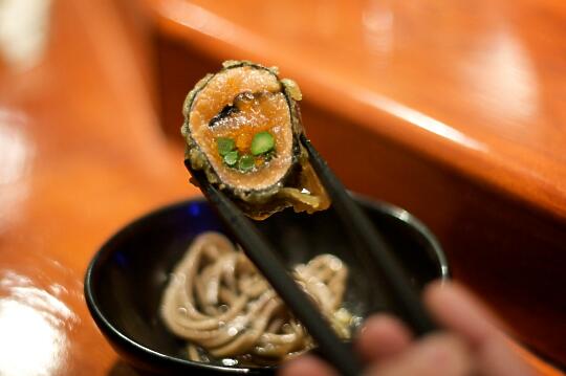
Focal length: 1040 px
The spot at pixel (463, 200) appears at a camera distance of 41cm.
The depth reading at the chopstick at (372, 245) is 30cm.
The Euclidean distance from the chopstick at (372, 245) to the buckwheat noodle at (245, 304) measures 10cm.
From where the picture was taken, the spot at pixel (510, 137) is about 43cm away.
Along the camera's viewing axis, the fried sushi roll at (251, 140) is 33cm out.
